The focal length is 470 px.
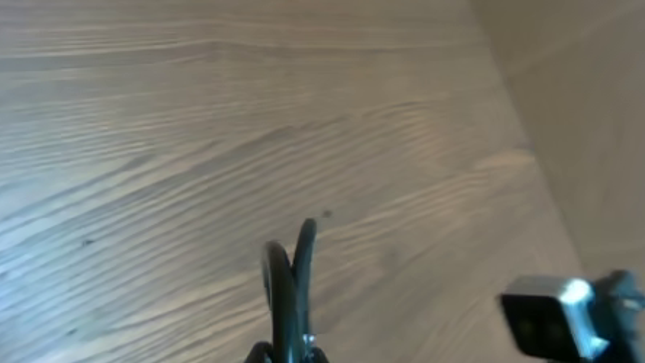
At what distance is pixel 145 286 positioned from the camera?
1.159 ft

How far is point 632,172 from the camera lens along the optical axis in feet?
2.73

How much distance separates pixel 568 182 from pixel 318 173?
23.41 inches

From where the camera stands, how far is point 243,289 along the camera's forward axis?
410 millimetres

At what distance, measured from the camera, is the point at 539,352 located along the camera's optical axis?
267mm

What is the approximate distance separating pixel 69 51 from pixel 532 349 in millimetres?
394

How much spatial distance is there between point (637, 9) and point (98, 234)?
86.1 cm

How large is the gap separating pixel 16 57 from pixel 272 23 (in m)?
0.28

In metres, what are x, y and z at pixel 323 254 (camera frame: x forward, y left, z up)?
(0.486, 0.000, -0.076)

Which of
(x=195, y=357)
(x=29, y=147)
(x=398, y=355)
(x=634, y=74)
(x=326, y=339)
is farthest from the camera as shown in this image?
(x=634, y=74)

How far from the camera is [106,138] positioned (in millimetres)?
370

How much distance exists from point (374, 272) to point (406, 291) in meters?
0.06

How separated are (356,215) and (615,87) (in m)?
0.57

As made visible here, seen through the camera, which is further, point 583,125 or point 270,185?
point 583,125

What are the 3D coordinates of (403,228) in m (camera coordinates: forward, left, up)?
(0.590, -0.099, -0.059)

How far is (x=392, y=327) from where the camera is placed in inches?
20.59

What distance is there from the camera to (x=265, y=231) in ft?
1.47

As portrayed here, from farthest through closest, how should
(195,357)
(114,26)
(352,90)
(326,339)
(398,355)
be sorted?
(352,90), (398,355), (326,339), (114,26), (195,357)

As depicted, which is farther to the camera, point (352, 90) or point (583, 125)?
point (583, 125)

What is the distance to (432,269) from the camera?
0.60 m

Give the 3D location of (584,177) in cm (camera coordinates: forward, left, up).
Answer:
(88.0, -47.3, 0.5)

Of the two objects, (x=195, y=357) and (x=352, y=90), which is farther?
(x=352, y=90)

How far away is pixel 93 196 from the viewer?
1.143 ft
